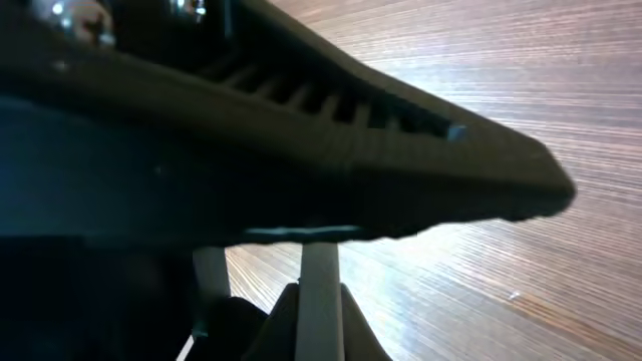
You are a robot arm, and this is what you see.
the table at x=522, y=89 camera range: 28.2 cm
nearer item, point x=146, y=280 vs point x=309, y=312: Point x=309, y=312
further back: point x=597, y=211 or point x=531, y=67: Point x=531, y=67
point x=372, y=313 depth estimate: 33.4 cm
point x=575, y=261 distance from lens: 23.5 cm
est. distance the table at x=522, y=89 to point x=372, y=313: 25.4 cm
